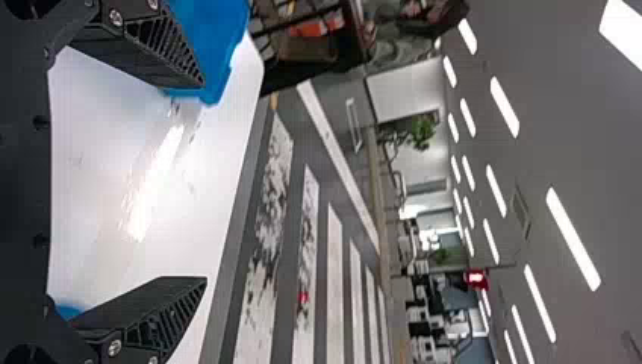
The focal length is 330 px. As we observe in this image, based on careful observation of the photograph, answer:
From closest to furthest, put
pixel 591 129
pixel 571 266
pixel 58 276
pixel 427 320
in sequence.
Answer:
pixel 58 276 < pixel 591 129 < pixel 571 266 < pixel 427 320

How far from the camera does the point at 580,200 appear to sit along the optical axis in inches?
133.60

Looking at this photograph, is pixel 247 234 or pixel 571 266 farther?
pixel 571 266

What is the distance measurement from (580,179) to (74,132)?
414.6 cm

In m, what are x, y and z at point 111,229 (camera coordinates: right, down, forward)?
(-0.239, 0.055, 0.363)

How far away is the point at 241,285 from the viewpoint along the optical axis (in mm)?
1933

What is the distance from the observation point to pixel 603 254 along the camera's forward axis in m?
3.17

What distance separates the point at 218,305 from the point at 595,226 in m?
3.57

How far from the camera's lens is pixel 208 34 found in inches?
23.69

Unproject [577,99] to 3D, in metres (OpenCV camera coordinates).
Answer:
(2.425, -0.783, 3.133)

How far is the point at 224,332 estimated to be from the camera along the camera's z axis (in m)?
1.72

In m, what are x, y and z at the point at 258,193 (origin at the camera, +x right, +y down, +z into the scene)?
(-0.482, 0.091, 2.356)

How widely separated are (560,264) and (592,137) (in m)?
1.76

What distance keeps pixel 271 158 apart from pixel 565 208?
3.35 m

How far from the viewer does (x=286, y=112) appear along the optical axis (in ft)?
10.59

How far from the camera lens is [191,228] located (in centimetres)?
49.1

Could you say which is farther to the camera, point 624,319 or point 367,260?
point 367,260

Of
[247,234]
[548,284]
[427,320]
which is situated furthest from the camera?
[427,320]

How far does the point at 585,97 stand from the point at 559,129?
1.791 ft

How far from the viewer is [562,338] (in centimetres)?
416.4

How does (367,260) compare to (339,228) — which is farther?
(367,260)

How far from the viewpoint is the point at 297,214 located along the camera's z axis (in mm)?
2994

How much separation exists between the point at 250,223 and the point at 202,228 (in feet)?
5.56
